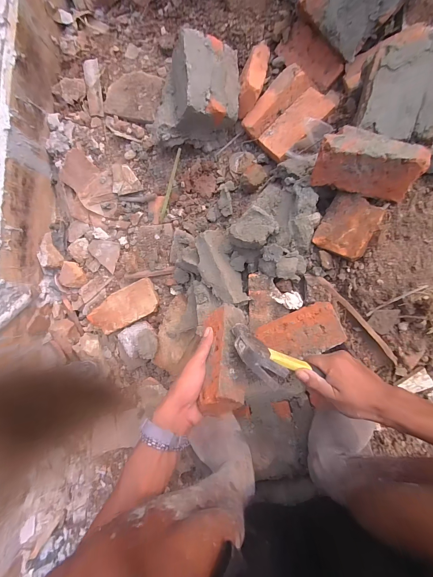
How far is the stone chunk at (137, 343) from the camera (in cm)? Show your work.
Endpoints: (118, 340), (157, 340)
Actual span ≈ 9.9 cm
Span in the image = 157 - 118 = 39 px
Focal length ≈ 260 px
Distance from the camera = focal length * actual span / span in the image = 260 * 9.9 / 39 = 66.0 cm
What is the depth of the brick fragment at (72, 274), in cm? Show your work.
Endpoints: (57, 277), (86, 276)
Actual span ≈ 8.0 cm
Span in the image = sqrt((86 - 57)^2 + (277 - 276)^2) = 29 px
Distance from the camera = focal length * actual span / span in the image = 260 * 8.0 / 29 = 71.7 cm
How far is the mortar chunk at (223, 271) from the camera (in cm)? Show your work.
Endpoints: (208, 230), (235, 305)
Actual span ≈ 16.8 cm
Span in the image = sqrt((235 - 208)^2 + (305 - 230)^2) = 80 px
Distance from the camera = focal length * actual span / span in the image = 260 * 16.8 / 80 = 54.6 cm
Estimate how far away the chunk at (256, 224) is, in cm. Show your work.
Endpoints: (268, 213), (236, 245)
Actual span ≈ 8.8 cm
Span in the image = sqrt((268 - 236)^2 + (245 - 213)^2) = 45 px
Distance from the camera = focal length * actual span / span in the image = 260 * 8.8 / 45 = 50.8 cm
